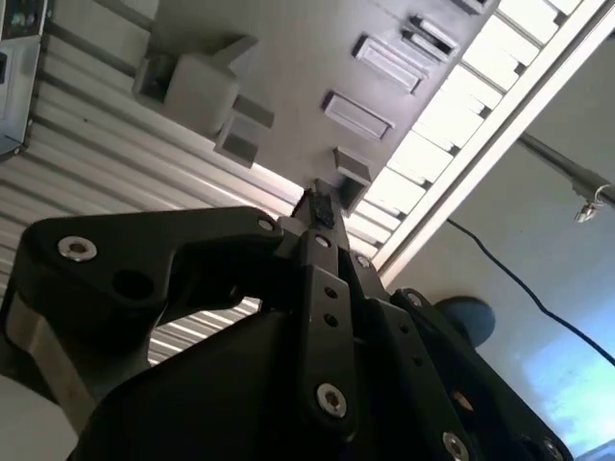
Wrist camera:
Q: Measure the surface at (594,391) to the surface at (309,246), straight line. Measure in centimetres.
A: 242.3
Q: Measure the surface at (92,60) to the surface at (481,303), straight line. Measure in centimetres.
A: 156.1
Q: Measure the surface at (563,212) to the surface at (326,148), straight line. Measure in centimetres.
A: 131.7
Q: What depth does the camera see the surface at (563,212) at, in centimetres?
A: 131.4
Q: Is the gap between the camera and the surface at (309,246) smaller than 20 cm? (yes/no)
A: Yes
